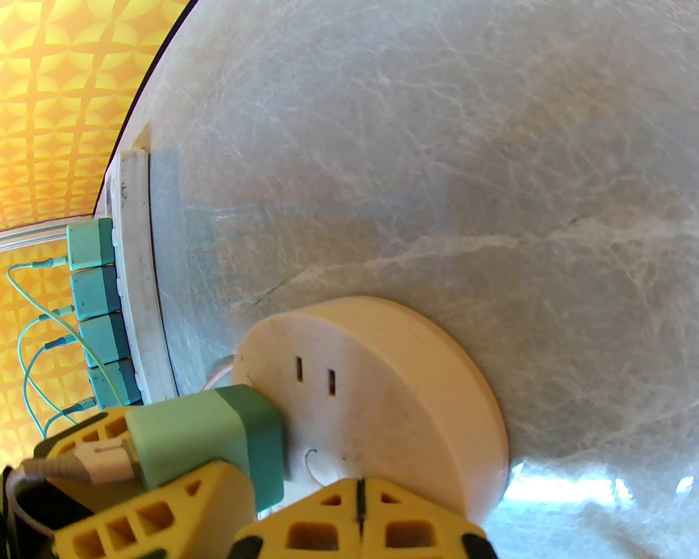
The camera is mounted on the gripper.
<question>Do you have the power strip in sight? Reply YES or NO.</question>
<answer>YES</answer>
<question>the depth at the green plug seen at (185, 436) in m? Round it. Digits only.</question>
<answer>0.08</answer>
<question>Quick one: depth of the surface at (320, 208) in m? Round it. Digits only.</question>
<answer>0.13</answer>
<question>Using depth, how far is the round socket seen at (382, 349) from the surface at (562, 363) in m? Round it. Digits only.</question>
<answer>0.05</answer>
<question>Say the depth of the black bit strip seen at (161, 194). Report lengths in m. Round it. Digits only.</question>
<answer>not in this picture</answer>
